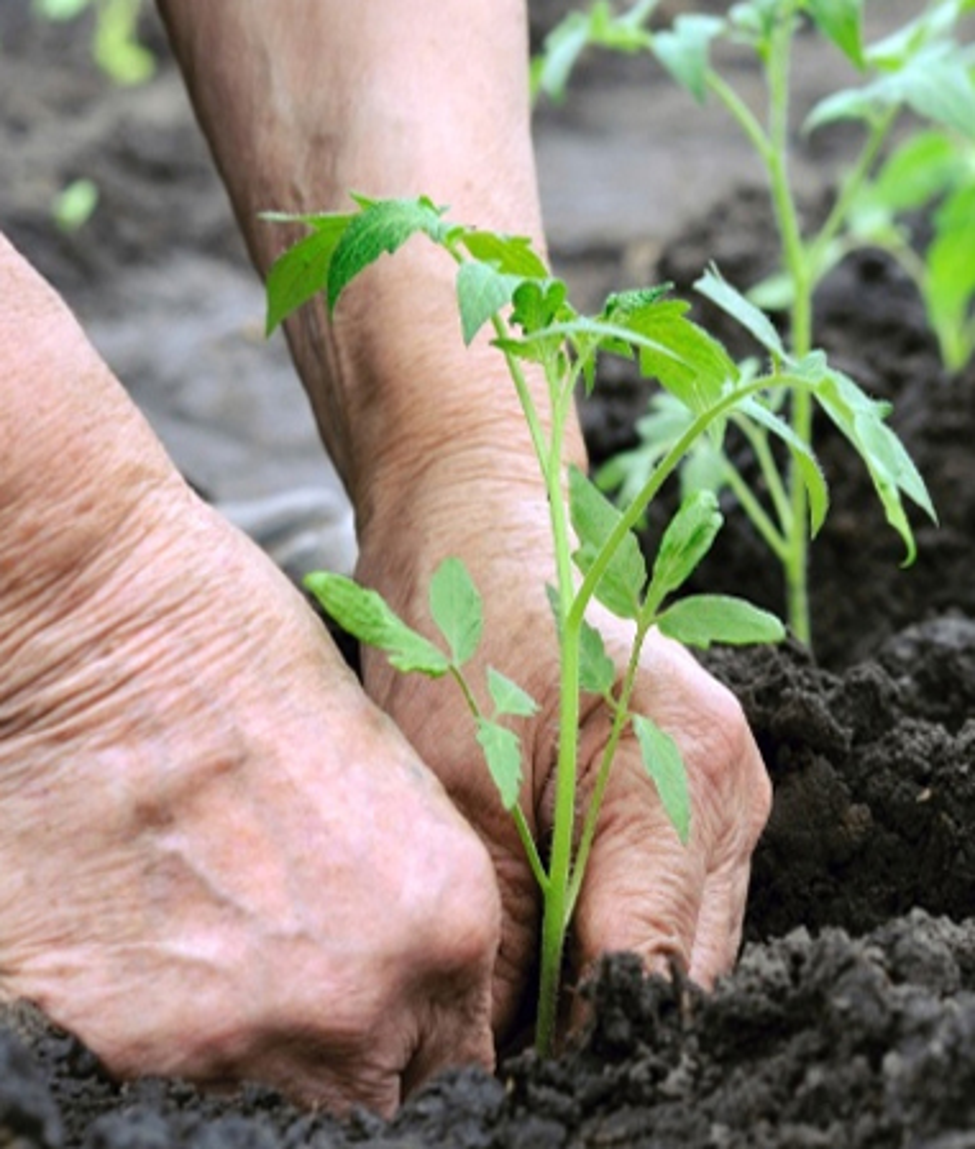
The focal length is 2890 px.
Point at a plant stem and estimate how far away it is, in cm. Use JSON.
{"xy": [566, 738], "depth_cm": 63.9}
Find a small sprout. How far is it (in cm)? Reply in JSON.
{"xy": [584, 513], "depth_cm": 64.8}
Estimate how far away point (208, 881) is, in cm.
64.4
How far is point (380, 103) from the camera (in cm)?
81.7
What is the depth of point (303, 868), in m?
0.64
